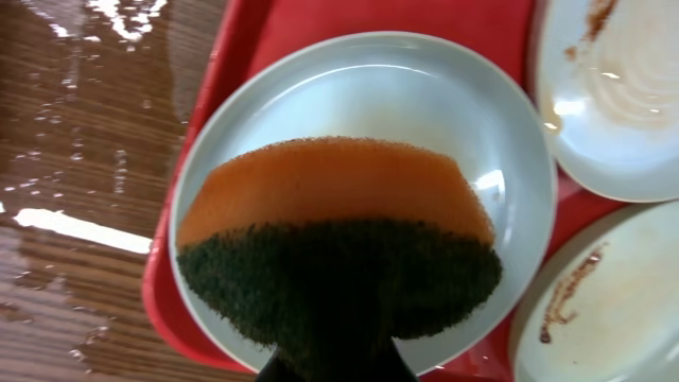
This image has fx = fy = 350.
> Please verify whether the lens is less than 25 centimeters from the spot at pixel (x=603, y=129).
yes
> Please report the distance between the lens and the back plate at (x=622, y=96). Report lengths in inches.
7.0 inches
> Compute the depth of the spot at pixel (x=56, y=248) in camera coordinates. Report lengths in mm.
159 millimeters
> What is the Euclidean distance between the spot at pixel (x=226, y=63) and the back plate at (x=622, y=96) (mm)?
195 millimeters
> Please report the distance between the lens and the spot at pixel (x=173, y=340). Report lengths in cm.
16.8 centimeters
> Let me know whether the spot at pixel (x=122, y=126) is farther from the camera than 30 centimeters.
no
